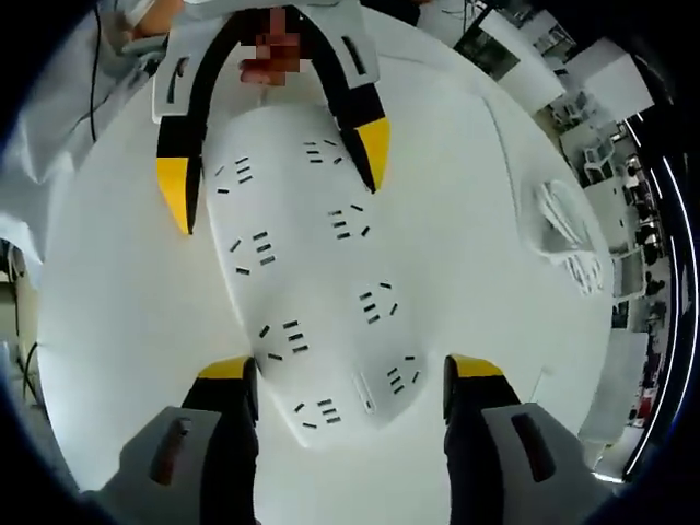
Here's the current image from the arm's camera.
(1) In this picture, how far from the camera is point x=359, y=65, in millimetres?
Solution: It's about 92 mm away.
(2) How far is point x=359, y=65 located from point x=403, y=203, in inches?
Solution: About 4.0 in apart.
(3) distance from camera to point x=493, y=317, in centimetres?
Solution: 17.3 cm or so.
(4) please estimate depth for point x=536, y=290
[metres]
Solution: I'd estimate 0.198 m.
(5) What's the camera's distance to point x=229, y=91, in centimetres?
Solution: The depth is 13.8 cm.
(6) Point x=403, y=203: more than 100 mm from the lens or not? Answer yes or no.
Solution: yes
